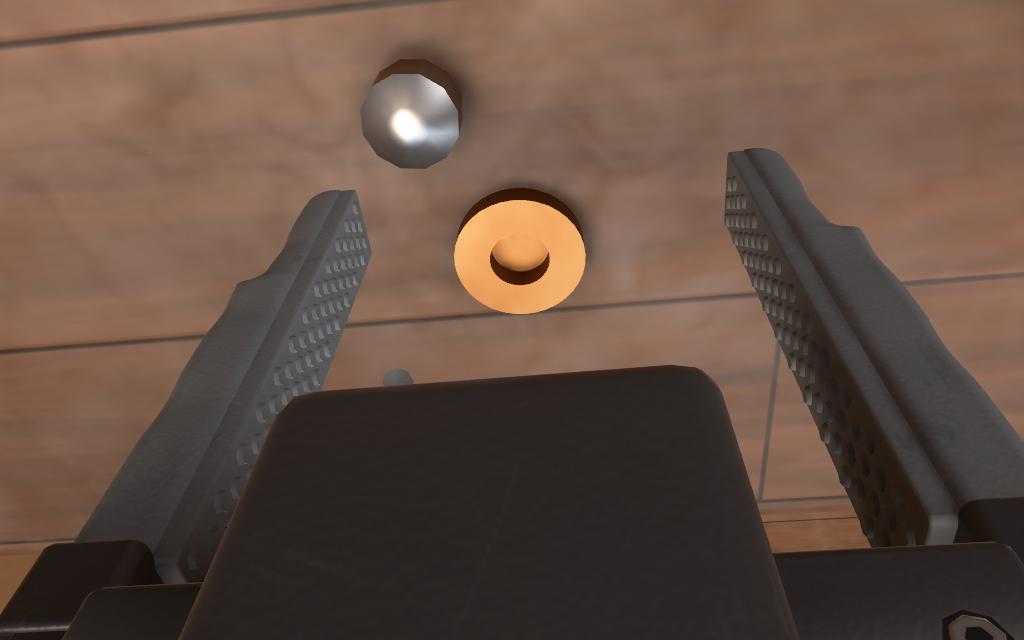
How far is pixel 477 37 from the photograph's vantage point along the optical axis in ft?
0.78

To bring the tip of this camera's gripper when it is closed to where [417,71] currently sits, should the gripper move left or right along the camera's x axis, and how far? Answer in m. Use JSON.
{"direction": "left", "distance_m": 0.036}

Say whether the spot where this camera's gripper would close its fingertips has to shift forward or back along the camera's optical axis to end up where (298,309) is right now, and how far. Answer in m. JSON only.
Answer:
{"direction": "back", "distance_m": 0.041}

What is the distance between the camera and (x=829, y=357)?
0.338 ft

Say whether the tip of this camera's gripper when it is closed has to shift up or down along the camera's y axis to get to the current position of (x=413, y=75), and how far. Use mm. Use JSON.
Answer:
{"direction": "up", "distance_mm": 49}

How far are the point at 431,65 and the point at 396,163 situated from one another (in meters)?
0.03

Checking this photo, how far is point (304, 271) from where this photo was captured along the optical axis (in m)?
0.14

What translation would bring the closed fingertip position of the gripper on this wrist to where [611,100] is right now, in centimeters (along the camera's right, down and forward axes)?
(2.7, -4.7, 8.1)

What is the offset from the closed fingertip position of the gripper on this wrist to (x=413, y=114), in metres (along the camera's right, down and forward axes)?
(-0.037, -0.038, 0.063)

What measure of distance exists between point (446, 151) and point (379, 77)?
31 millimetres

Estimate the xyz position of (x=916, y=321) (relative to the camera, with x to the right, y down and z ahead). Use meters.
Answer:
(0.056, 0.000, 0.102)

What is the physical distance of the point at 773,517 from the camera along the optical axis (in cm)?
142.9

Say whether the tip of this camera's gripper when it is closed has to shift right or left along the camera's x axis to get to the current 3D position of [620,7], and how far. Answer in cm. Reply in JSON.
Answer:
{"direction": "right", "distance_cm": 2.7}

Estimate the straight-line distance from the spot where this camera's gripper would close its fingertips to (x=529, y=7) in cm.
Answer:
9.7

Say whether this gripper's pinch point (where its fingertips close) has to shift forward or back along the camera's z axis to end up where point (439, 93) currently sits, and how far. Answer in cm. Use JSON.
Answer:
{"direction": "forward", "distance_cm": 6.4}

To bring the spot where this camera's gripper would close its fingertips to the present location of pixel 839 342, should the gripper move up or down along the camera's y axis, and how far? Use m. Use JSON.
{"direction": "down", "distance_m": 0.029}

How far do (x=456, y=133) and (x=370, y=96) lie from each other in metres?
0.03

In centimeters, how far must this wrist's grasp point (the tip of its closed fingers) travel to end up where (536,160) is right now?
9.8

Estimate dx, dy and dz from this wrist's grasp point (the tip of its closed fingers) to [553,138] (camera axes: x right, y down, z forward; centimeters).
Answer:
(0.8, -3.7, 8.9)

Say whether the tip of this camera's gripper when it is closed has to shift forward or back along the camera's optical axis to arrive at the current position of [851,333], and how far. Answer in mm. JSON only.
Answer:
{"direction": "back", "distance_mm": 64}
